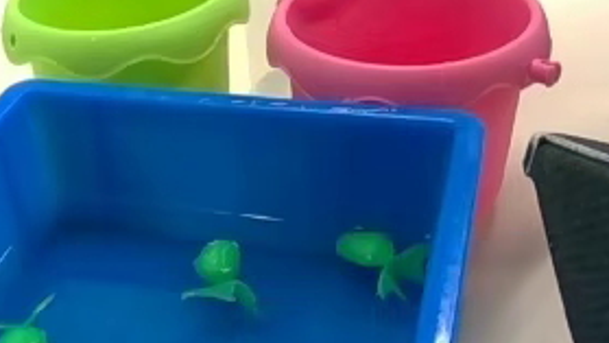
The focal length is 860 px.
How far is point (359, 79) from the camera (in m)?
0.33
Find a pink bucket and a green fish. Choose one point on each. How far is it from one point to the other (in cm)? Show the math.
Pink bucket: at (411, 31), depth ≈ 40.8 cm
Green fish: at (359, 247), depth ≈ 34.0 cm
Difference across the image ≈ 10.6 cm
Depth difference = 40.8 - 34.0 = 6.8 cm
Total distance = √(difference across the image² + depth difference²) = √(10.6² + 6.8²) = 12.6 cm
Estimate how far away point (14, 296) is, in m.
0.36
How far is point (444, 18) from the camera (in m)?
0.40
